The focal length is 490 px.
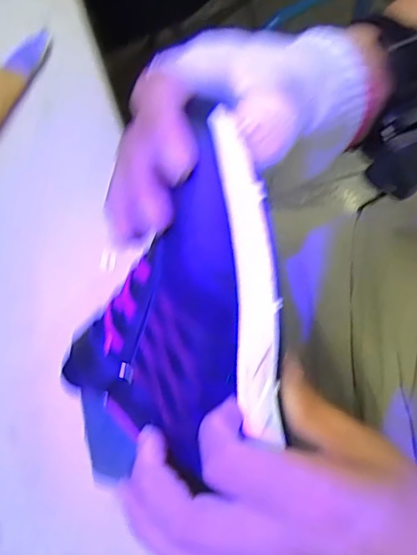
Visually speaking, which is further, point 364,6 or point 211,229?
point 364,6

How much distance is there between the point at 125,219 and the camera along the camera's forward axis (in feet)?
0.77

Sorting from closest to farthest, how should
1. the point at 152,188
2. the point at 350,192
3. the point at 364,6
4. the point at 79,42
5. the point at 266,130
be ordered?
the point at 266,130 < the point at 152,188 < the point at 79,42 < the point at 350,192 < the point at 364,6

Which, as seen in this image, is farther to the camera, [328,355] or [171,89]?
[328,355]

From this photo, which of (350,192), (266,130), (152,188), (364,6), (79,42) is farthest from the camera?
(364,6)

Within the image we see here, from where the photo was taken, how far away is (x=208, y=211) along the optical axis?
0.21 m

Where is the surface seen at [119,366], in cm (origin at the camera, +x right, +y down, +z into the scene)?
(-4.5, 4.6, 24.6)

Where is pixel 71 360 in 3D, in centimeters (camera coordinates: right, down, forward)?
(-7.6, 4.7, 27.0)

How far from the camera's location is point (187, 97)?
223 millimetres

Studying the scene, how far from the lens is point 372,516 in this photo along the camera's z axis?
18.9 centimetres

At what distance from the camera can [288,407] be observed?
249mm

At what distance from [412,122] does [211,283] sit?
0.17 meters

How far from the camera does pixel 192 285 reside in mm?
223

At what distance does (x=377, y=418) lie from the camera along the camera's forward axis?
37.6 centimetres

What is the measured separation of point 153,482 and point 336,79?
0.22m

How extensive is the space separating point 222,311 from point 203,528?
0.09 metres

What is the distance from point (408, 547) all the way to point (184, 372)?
0.397 feet

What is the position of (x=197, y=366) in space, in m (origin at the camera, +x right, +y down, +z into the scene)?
(-0.005, 0.044, 0.234)

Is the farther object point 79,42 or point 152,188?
point 79,42

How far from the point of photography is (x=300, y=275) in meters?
0.47

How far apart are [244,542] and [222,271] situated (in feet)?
0.38

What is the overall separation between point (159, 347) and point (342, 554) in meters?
0.12

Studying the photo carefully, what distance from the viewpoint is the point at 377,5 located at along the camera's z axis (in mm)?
1287
